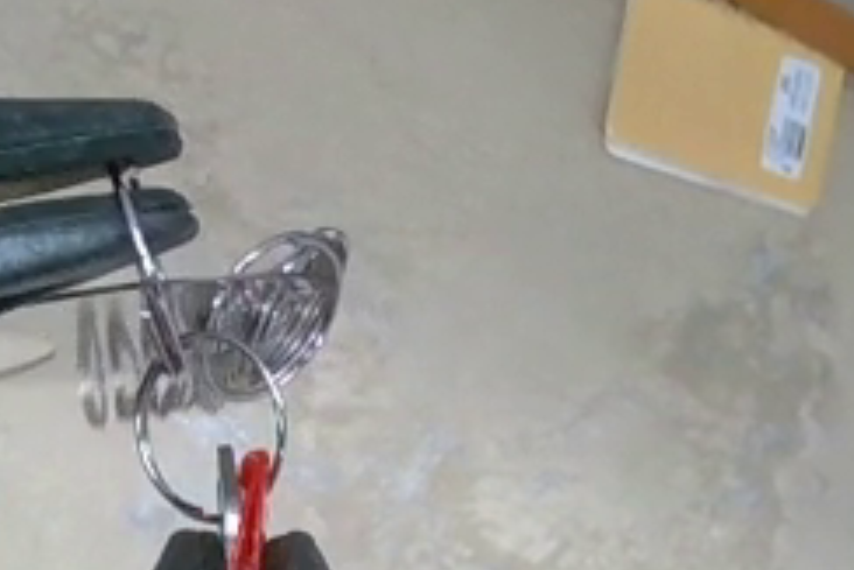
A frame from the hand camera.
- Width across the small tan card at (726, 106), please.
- About 0.073 m.
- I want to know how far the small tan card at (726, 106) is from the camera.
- About 0.577 m.
